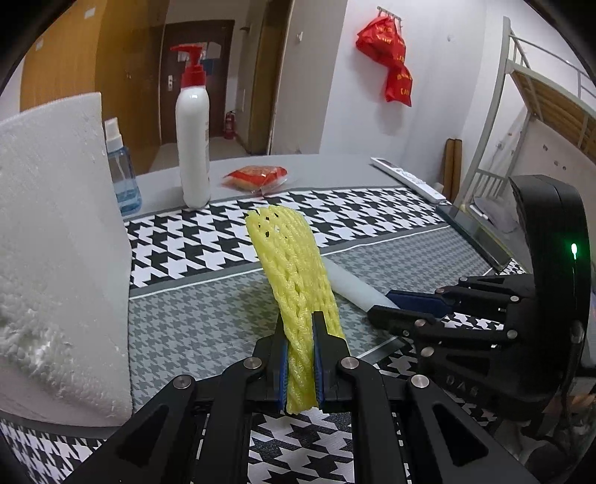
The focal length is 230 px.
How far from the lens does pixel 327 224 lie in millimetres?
268

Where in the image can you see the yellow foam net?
(294,283)

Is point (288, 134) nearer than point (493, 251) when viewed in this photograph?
No

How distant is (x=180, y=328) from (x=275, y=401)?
113mm

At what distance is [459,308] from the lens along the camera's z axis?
139 mm

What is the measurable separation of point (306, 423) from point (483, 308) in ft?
0.464

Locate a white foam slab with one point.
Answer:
[56, 238]

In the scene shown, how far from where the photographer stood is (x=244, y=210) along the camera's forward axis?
265mm

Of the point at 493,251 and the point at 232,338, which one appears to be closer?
the point at 232,338

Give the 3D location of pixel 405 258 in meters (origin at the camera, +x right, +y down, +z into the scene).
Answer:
(0.120, 0.000, 0.241)

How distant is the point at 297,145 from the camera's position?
1491mm

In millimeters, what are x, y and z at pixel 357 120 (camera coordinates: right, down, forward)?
(353, -853, 1197)

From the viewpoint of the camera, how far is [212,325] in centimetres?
15.4

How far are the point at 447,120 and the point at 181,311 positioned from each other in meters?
2.276

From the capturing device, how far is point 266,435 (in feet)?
0.340

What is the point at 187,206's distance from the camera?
0.252 meters

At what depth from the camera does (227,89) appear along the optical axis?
8.734ft

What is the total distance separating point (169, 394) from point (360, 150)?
5.165 ft

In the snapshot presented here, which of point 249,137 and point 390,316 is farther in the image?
point 249,137
